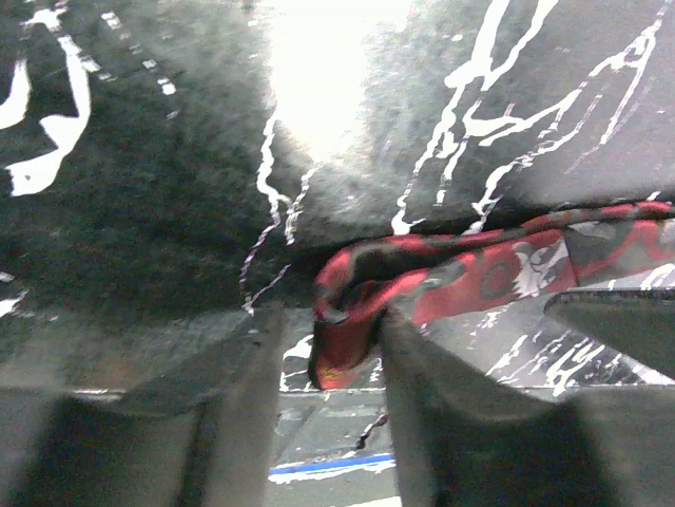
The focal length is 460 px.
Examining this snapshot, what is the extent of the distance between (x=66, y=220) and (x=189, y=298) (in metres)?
0.04

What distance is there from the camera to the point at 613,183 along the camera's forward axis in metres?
0.19

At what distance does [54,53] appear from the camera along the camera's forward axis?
87mm

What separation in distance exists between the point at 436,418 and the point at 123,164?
0.09 m

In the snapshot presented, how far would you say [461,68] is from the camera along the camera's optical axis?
125 mm

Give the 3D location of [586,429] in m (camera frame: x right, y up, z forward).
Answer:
(0.018, -0.013, 0.033)

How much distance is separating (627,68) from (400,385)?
13.2 centimetres

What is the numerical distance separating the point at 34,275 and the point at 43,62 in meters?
0.05

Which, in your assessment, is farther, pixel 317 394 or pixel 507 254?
pixel 317 394

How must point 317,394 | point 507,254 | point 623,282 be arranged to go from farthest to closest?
point 623,282, point 317,394, point 507,254

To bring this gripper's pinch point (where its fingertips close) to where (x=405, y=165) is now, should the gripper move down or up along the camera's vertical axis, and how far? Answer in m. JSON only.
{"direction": "up", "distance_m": 0.046}

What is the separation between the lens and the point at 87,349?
0.14 meters

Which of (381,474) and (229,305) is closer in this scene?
(229,305)

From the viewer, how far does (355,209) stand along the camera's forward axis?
0.14 m

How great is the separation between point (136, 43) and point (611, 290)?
17.0 cm

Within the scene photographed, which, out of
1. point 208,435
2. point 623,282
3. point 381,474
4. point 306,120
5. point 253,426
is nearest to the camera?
point 208,435

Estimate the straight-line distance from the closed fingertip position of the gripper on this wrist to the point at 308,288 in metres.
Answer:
0.01

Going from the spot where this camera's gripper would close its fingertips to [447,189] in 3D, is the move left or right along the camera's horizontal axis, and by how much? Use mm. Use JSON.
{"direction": "right", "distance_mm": 39}

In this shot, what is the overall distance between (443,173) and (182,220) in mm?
82

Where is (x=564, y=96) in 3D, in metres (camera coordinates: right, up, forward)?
(0.074, 0.051, 0.147)

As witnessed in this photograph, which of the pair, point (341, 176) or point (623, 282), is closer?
point (341, 176)

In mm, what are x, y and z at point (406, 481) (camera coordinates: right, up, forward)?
(14, -47, 93)

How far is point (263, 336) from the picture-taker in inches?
4.36

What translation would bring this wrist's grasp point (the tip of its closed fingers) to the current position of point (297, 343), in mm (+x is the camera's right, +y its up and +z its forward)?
(-13, -15, 25)

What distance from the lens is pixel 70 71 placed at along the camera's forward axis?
0.09 meters

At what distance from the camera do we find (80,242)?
0.11m

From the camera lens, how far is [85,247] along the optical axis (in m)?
0.12
